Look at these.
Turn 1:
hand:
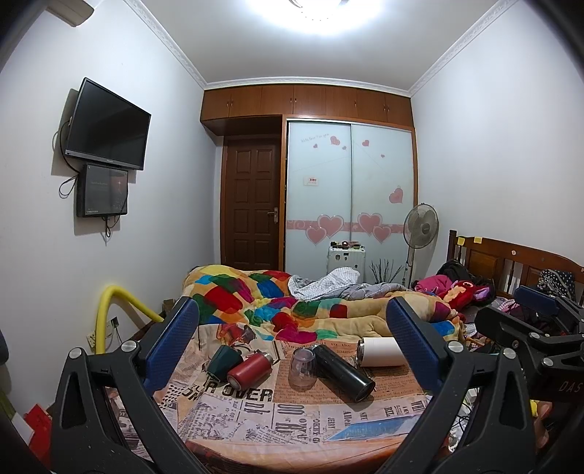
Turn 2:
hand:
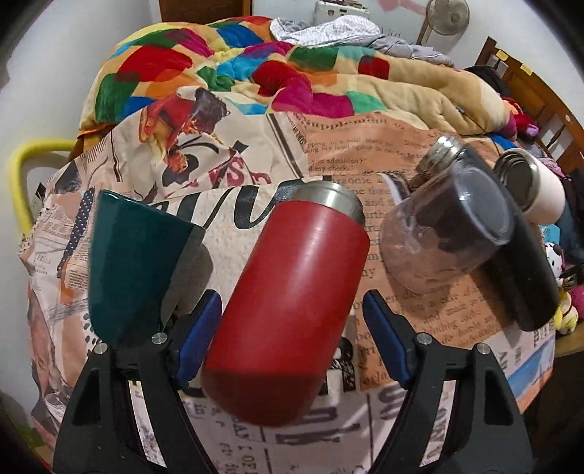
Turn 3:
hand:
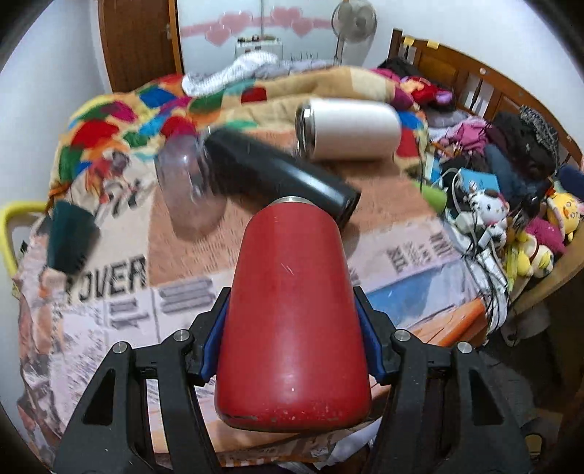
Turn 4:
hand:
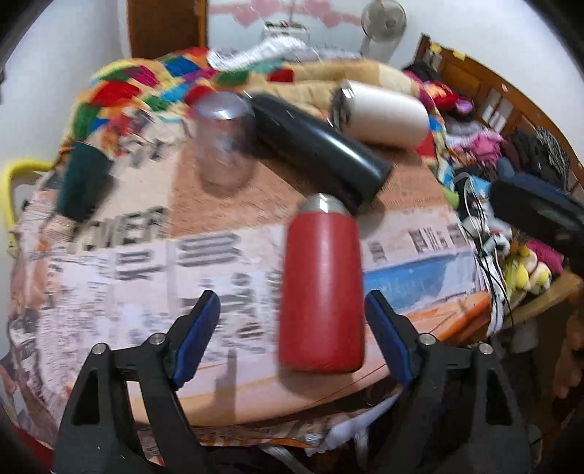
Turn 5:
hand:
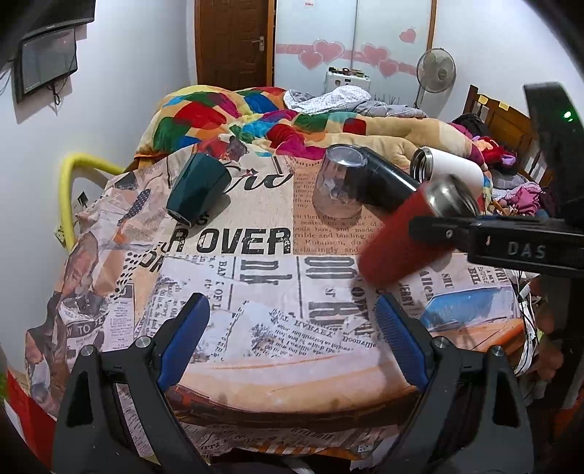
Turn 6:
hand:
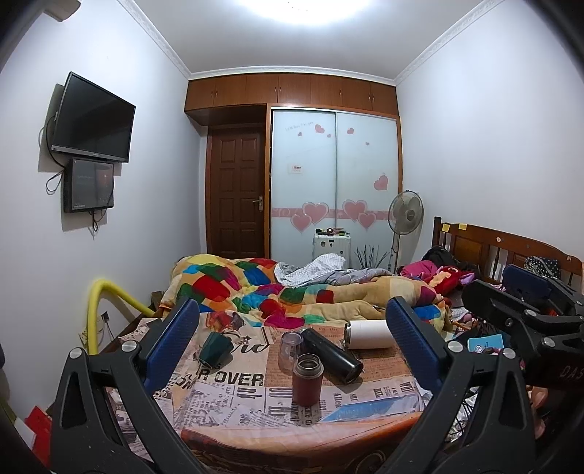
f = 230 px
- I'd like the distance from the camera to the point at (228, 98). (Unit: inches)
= 86.2
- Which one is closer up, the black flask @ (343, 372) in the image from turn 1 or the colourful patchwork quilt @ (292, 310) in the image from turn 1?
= black flask
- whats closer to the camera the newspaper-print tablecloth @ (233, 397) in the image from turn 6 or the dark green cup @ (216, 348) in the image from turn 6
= newspaper-print tablecloth
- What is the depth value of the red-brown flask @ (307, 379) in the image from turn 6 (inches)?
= 14.1
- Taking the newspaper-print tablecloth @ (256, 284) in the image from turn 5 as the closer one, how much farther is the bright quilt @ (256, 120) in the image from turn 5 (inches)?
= 22.1
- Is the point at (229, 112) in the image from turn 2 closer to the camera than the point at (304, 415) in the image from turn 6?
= Yes.
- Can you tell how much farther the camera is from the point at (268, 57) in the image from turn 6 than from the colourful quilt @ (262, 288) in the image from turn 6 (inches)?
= 28.2
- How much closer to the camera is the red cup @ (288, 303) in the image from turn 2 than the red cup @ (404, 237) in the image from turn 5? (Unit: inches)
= 2.8
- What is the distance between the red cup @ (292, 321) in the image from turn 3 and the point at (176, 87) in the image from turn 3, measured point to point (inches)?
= 41.2
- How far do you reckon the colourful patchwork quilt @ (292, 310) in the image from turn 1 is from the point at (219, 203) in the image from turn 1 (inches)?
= 95.1
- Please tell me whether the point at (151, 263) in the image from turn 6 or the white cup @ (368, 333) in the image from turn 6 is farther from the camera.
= point at (151, 263) in the image from turn 6
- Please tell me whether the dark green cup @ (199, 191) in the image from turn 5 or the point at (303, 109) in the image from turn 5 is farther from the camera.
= point at (303, 109) in the image from turn 5
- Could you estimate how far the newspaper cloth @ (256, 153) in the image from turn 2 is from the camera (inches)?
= 11.5
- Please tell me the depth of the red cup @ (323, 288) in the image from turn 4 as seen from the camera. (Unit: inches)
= 5.1
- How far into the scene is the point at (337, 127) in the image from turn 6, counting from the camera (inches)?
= 91.1
